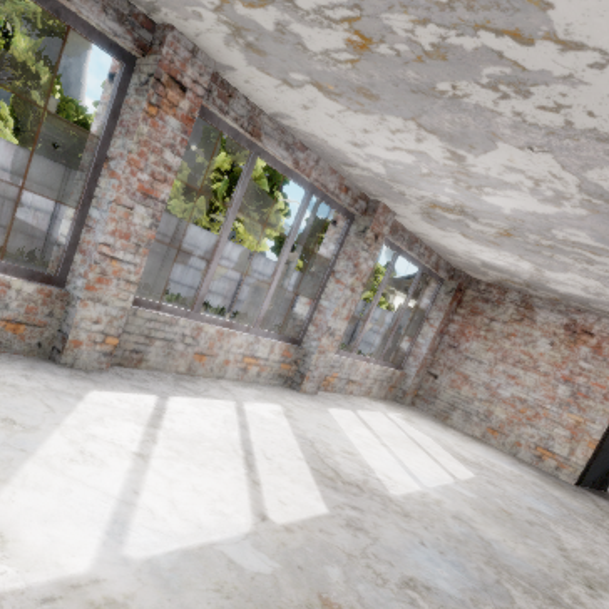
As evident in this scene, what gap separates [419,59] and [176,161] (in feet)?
7.94

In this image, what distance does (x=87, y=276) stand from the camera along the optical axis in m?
4.88

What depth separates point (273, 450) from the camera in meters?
5.11

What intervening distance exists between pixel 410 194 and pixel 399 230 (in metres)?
2.26

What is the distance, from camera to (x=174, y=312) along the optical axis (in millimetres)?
6344

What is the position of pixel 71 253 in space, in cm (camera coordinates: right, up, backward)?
(-226, 48, -501)

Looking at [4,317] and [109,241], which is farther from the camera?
[109,241]

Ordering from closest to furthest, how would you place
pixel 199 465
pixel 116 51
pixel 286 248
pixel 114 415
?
pixel 199 465
pixel 114 415
pixel 116 51
pixel 286 248

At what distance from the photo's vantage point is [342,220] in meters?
8.93

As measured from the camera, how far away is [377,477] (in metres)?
5.71

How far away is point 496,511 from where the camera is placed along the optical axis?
642cm

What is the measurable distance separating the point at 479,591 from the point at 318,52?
164 inches

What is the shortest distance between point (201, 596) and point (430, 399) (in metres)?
11.0

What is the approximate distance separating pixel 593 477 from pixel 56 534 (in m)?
11.7

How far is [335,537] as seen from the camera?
372 centimetres

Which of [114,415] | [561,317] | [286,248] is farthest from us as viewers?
[561,317]

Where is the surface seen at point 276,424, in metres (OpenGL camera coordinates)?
(-0.34, -1.43, -6.17)

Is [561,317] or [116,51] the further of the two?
[561,317]

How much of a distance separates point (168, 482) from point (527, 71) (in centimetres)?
339

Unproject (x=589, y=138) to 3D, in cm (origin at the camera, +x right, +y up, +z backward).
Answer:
(191, 109, -420)

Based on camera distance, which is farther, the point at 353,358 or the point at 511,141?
the point at 353,358

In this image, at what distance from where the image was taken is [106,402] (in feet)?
14.7

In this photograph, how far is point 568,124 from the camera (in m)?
4.12
